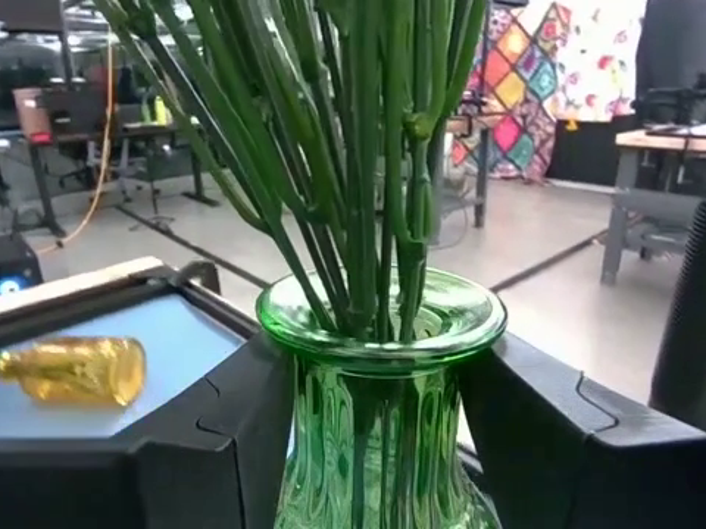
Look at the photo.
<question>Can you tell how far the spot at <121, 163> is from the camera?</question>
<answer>Approx. 4.23 metres</answer>
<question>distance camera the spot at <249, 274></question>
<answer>Approx. 2.81 metres</answer>
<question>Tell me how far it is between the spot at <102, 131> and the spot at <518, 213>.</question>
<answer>Approx. 3.34 metres</answer>
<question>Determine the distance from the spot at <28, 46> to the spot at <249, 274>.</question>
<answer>Approx. 3.24 metres</answer>
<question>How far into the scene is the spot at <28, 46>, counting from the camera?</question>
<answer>Approx. 4.08 metres</answer>
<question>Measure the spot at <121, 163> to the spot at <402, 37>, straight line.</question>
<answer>Approx. 4.73 metres</answer>
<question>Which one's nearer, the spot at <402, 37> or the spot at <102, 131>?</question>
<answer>The spot at <402, 37></answer>
